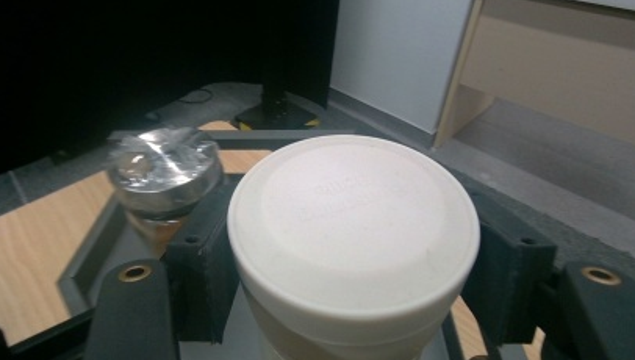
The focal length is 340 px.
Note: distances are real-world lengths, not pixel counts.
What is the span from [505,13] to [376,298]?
1.414 meters

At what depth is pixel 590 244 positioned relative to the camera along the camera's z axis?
1.288 metres

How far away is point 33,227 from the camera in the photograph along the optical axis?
18.25 inches

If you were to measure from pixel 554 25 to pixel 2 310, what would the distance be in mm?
1472

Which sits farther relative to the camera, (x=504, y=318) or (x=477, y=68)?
(x=477, y=68)

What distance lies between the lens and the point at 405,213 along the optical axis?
0.080 m

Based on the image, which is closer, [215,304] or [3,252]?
[215,304]

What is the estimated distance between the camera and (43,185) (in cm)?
124.1

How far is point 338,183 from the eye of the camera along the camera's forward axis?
0.087 meters

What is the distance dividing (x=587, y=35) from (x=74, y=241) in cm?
140.4

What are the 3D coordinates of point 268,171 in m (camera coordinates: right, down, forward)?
(-0.013, -0.002, 0.090)

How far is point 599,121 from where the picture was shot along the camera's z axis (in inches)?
44.42

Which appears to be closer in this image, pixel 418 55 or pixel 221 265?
pixel 221 265

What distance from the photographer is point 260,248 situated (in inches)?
2.85

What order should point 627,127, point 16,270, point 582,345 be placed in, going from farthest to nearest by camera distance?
point 627,127 > point 16,270 > point 582,345

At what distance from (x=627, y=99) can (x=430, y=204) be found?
53.78 inches

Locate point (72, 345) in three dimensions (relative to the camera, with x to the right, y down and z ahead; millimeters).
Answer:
(-49, 33, 66)

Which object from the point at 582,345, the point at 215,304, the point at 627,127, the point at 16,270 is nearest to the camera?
the point at 582,345

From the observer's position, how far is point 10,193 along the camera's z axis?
1.204 m

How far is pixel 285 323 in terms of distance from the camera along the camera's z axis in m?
0.070

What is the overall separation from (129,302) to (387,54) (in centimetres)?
164.4

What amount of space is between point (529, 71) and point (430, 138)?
48.6 centimetres

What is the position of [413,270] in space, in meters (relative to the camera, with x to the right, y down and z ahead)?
(0.019, 0.018, 0.068)
